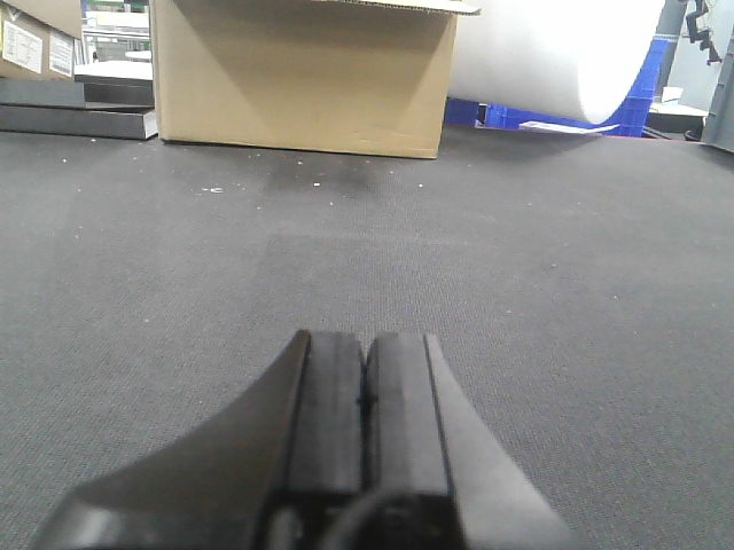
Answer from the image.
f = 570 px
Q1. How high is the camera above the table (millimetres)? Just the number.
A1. 206

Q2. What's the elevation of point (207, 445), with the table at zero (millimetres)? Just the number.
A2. 152

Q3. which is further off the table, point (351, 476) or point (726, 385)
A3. point (351, 476)

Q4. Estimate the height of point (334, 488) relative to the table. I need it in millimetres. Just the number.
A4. 149

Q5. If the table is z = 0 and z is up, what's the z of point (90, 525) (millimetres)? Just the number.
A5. 158

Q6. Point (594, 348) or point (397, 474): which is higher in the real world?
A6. point (397, 474)

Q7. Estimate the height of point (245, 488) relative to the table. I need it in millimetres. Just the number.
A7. 157

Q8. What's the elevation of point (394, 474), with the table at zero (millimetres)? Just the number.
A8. 151

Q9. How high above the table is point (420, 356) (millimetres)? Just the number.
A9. 150

